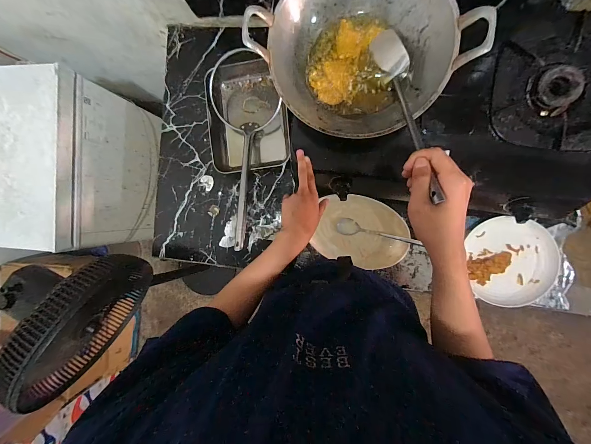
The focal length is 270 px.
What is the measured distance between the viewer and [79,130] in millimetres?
748

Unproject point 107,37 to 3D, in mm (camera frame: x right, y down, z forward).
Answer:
(-555, -542, 794)

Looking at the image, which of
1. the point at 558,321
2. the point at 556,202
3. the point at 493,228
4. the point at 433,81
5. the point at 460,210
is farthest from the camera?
the point at 558,321

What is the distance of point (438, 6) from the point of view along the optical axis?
1.386 ft

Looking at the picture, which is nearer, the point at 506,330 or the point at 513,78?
the point at 513,78

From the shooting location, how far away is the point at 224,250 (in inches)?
27.58

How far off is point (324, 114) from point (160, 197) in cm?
50.3

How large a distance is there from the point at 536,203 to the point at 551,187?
0.041m

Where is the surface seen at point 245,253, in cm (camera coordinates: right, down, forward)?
(-13.0, 8.2, 69.5)

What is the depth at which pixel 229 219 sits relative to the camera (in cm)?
70.3

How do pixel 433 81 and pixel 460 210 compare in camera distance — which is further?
pixel 433 81

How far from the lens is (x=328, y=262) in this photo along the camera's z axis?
51.6 centimetres

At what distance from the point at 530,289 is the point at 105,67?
1522 millimetres

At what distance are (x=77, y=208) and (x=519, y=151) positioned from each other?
106.2 centimetres

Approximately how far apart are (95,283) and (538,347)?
192.8 cm

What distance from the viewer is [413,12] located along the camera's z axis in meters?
0.455

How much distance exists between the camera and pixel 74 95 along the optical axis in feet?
2.388

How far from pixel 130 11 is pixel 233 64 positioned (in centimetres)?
28.3

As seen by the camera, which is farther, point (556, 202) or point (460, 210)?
point (556, 202)

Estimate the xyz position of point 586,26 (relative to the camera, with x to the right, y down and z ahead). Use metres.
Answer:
(0.490, -0.328, 0.453)

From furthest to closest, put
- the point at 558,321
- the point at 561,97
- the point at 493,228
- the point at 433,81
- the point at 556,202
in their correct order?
the point at 558,321, the point at 493,228, the point at 556,202, the point at 561,97, the point at 433,81

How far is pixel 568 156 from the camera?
0.477m

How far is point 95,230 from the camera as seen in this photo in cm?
82.4
